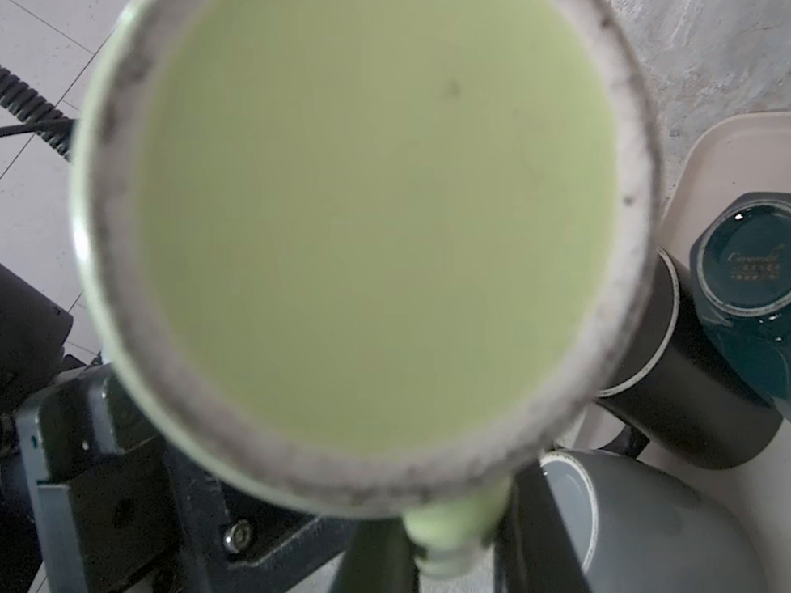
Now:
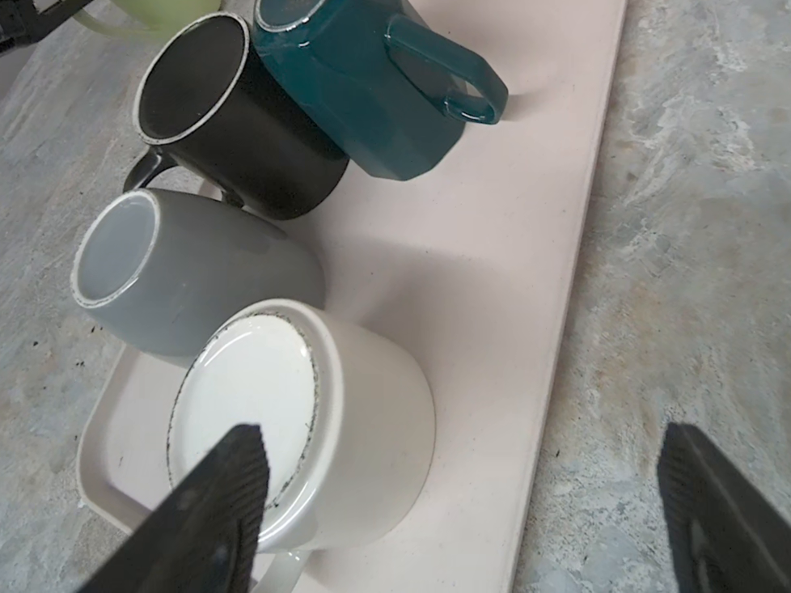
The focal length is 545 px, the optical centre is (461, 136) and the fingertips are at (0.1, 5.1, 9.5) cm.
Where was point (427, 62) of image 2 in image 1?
out of view
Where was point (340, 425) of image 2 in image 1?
out of view
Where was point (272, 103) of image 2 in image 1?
[702, 359]
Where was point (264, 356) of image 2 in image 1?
out of view
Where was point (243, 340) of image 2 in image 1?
out of view
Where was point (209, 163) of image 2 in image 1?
[617, 408]
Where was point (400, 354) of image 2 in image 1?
out of view
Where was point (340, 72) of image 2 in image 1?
out of view
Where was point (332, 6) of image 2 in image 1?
out of view
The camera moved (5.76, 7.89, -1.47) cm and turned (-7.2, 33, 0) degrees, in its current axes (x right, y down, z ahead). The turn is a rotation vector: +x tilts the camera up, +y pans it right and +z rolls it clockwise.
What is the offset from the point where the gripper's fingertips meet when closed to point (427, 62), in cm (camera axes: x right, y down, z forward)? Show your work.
Match in image 1: out of view, so can't triangulate
Depth by eye ≈ 27.3 cm
Right of the camera ≈ -1.7 cm
Down from the camera ≈ -3.4 cm
Offset = (right, down, depth) - fingertips = (-1.7, -3.4, 27.3) - (0.1, 5.1, 9.5) = (-1.8, -8.5, 17.8) cm
Between the fingers? no
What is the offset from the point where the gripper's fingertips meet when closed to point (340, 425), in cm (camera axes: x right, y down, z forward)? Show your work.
Match in image 1: out of view, so can't triangulate
Depth by eye ≈ 19.5 cm
Right of the camera ≈ -4.3 cm
Down from the camera ≈ 9.6 cm
Offset = (right, down, depth) - fingertips = (-4.3, 9.6, 19.5) - (0.1, 5.1, 9.5) = (-4.4, 4.5, 10.0) cm
Between the fingers? no
